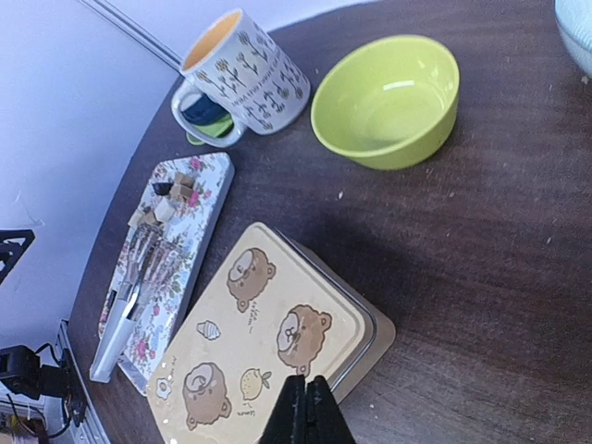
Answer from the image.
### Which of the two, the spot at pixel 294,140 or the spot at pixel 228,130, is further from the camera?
spot at pixel 228,130

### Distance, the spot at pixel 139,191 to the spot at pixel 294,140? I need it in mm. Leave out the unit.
361

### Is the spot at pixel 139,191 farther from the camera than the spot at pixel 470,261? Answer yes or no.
Yes.

